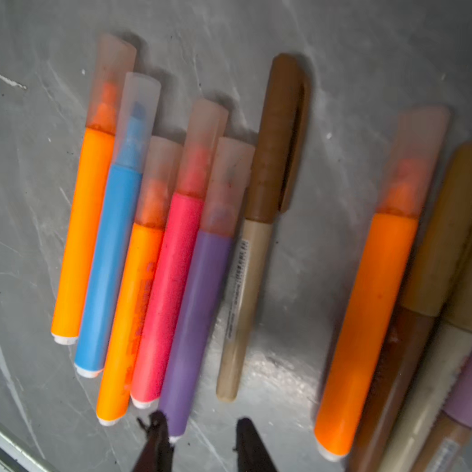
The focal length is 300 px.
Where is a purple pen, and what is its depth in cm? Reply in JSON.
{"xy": [231, 170], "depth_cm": 12.1}
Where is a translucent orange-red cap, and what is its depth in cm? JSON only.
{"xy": [116, 53], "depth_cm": 13.0}
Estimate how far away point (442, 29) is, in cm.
10.9
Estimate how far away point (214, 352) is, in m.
0.148
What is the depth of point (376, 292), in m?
0.116
